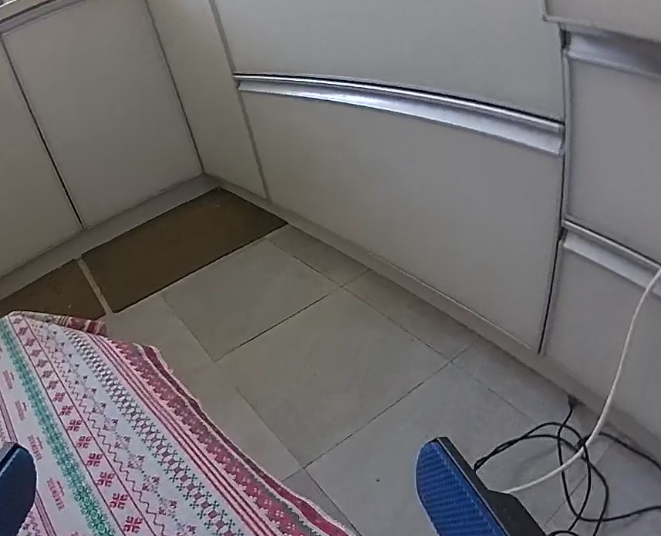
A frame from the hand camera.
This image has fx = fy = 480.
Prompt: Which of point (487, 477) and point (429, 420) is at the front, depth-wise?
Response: Point (487, 477).

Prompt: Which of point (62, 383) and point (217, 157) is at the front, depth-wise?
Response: Point (62, 383).

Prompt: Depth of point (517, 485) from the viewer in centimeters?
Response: Around 54.6 centimetres.

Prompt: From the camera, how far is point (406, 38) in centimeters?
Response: Around 55.1 centimetres.

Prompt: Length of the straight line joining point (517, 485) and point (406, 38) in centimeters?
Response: Around 58.3 centimetres.

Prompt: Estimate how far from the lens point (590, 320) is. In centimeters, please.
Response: Around 51.6 centimetres.

